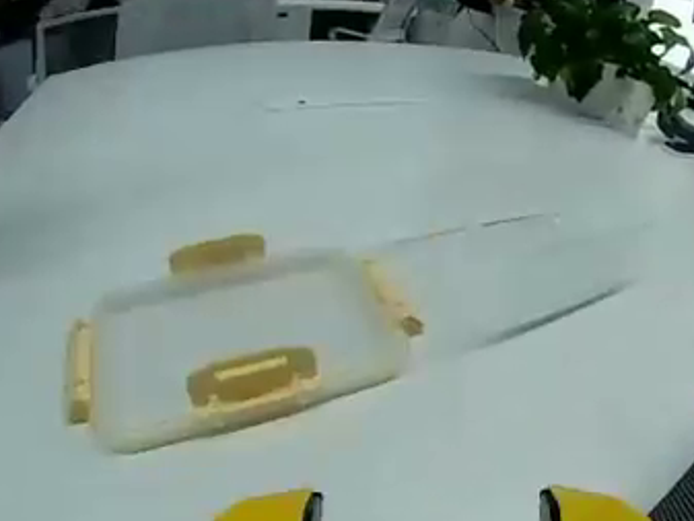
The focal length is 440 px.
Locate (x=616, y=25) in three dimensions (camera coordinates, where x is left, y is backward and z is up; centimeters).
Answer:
(-45.8, -60.1, 44.6)

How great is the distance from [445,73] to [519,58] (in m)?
0.637

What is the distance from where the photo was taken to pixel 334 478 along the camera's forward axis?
0.170m

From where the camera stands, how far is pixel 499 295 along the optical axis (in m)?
0.276

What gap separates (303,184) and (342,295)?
0.495 feet

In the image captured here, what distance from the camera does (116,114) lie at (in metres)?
0.540

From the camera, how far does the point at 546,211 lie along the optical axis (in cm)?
38.2

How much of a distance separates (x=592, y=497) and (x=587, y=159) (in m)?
0.552

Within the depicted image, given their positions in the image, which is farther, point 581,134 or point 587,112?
point 587,112

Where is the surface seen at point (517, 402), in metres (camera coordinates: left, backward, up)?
(-0.086, -0.205, -0.074)

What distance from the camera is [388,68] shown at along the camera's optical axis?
32.22 inches

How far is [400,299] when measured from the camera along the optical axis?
25.6 cm

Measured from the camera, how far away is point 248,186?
14.66 inches

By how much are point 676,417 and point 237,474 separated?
9.55 inches

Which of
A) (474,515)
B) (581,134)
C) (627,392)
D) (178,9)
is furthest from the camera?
(178,9)

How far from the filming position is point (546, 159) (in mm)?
498

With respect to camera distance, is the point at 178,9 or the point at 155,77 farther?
the point at 178,9

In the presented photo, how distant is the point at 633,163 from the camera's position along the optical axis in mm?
550

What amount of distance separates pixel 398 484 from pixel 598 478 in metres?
0.099

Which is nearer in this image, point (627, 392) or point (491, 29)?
point (627, 392)

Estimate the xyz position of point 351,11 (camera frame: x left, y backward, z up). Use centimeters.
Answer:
(6.3, -281.0, 179.3)

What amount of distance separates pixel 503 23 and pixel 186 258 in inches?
60.65

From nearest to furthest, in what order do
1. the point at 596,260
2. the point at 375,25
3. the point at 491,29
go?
the point at 596,260
the point at 491,29
the point at 375,25
